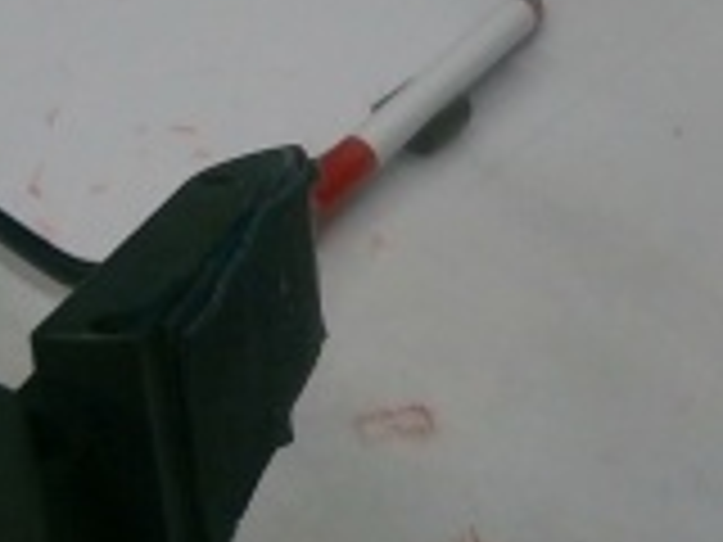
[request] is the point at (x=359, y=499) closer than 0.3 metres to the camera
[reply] yep
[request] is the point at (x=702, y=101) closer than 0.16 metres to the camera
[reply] nope
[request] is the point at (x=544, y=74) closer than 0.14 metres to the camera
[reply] nope
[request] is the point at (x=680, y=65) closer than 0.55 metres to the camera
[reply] yep
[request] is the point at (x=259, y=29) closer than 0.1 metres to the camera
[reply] nope
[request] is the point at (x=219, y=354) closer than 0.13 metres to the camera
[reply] yep
